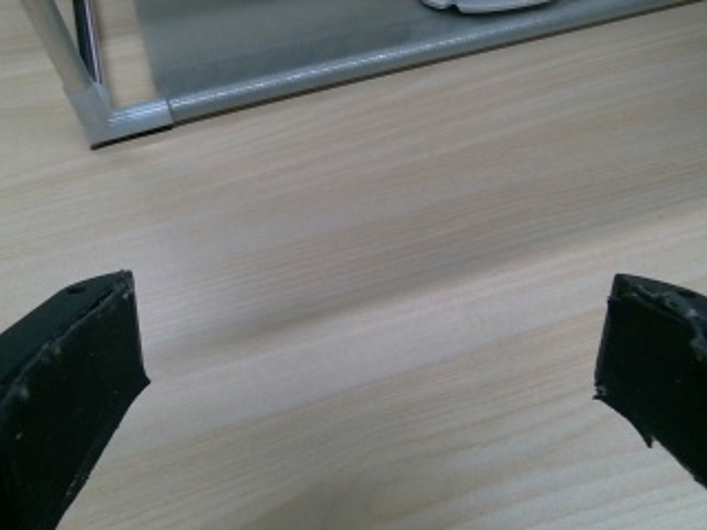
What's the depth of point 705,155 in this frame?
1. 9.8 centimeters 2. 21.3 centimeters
2. 21.3 centimeters
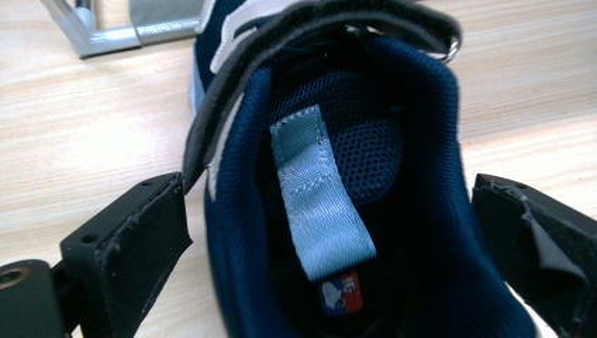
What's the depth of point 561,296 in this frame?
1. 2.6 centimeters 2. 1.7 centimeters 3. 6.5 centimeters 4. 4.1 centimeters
3. 6.5 centimeters
